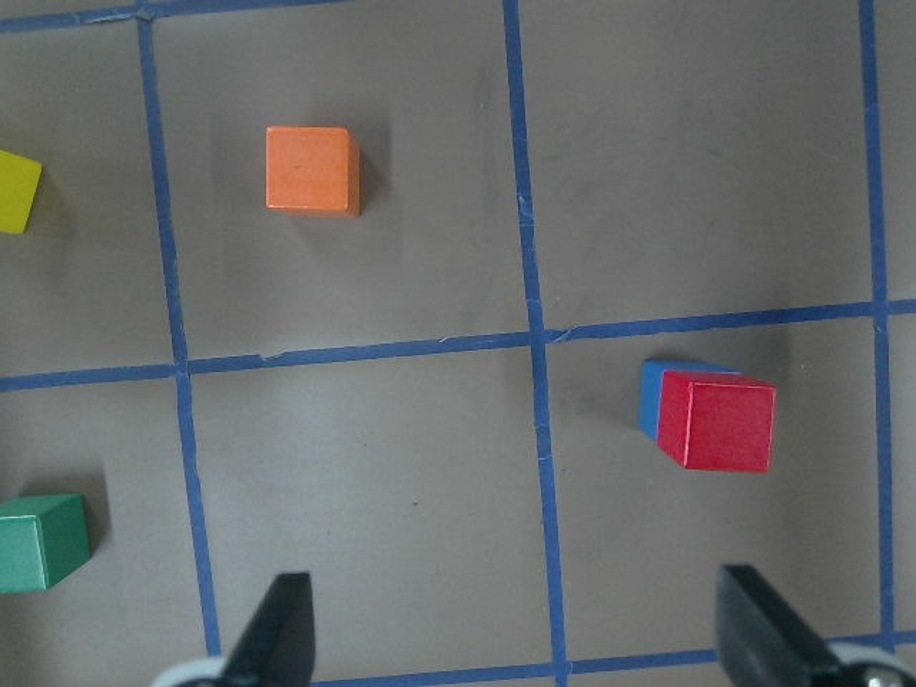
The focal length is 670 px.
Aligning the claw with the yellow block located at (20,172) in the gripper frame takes 295 mm left and 137 mm up.
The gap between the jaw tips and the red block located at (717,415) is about 242 mm.
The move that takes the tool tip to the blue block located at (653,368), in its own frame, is 113 mm right, 11 mm up and 280 mm forward.
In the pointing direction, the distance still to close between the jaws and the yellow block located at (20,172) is 281 mm.
